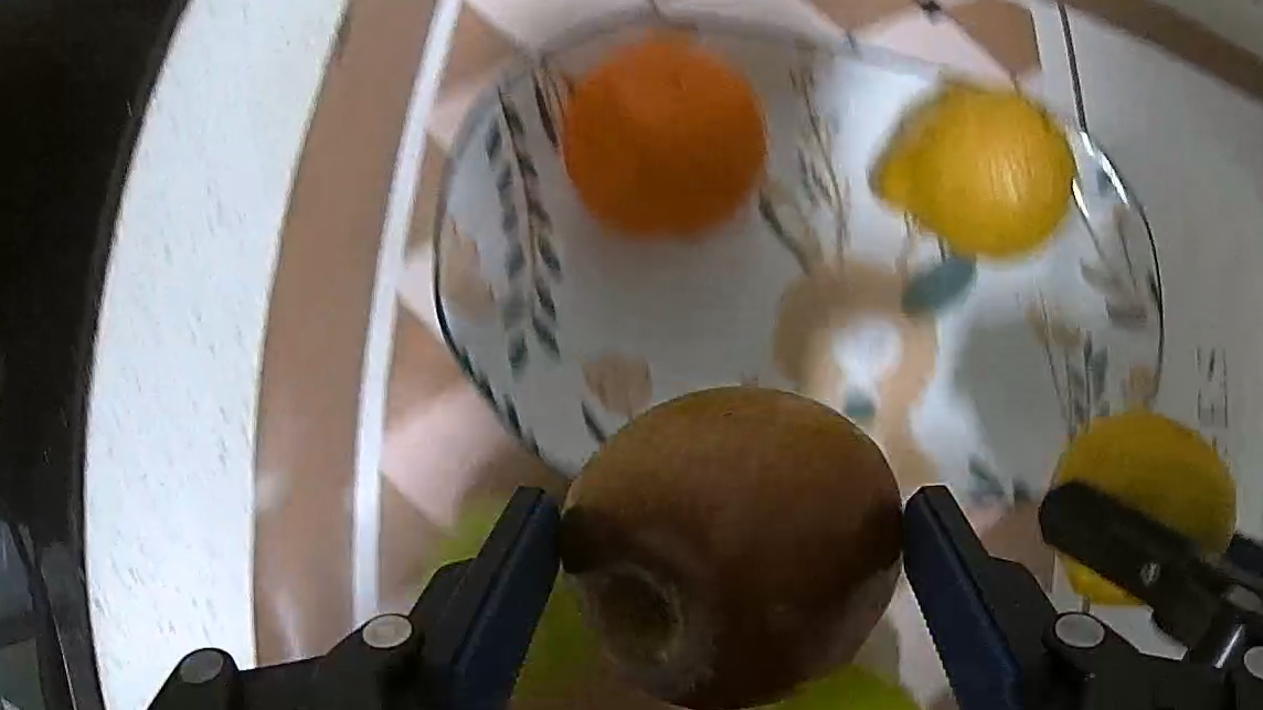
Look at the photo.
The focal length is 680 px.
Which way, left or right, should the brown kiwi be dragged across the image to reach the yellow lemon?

right

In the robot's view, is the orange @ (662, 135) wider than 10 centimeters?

No

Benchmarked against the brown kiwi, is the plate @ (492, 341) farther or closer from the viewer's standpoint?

farther

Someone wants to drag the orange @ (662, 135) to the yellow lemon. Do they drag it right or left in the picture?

right

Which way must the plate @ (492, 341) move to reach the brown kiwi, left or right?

right

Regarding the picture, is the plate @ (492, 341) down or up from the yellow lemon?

down

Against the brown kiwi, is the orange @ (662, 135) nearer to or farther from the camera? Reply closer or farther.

farther

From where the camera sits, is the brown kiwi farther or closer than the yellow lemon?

closer

